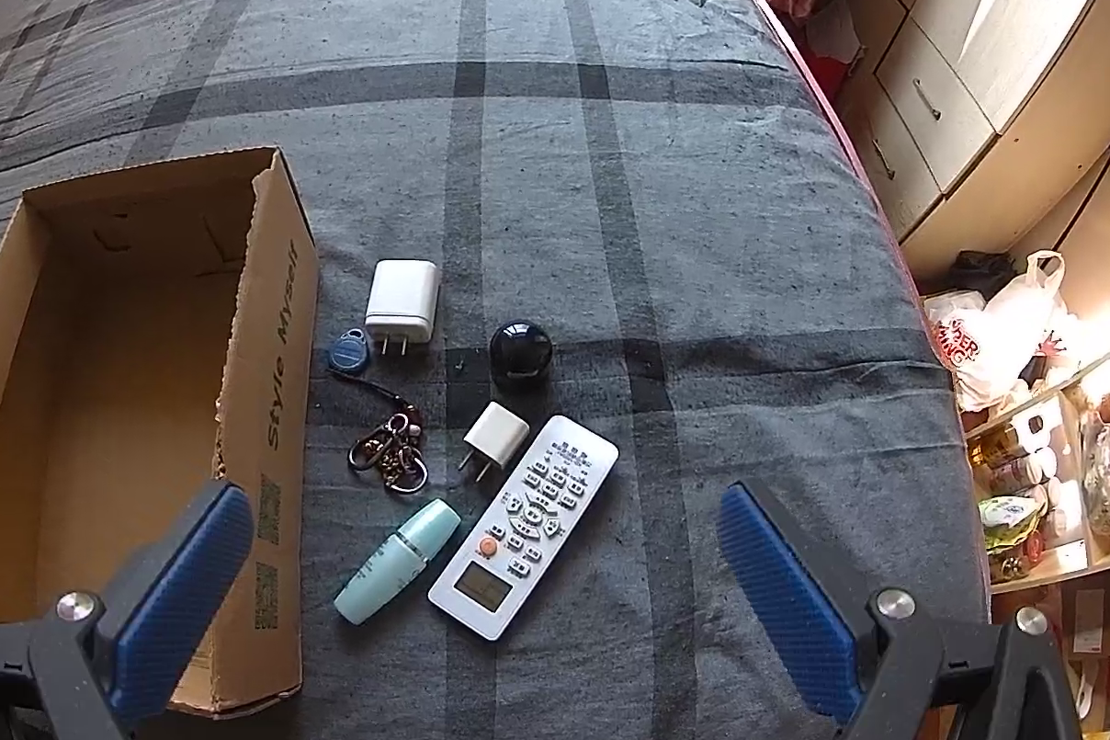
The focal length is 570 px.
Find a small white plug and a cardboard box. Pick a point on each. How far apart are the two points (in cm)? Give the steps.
Small white plug: at (405, 286), depth ≈ 36.6 cm
Cardboard box: at (134, 361), depth ≈ 35.6 cm
Gap across the image ≈ 21.2 cm
Depth gap = 36.6 − 35.6 = 1.0 cm
Total distance = √(gap across the image² + depth gap²) = √(21.2² + 1.0²) = 21.2 cm
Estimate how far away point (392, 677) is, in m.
0.27
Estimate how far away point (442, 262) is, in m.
0.40
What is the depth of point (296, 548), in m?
0.29
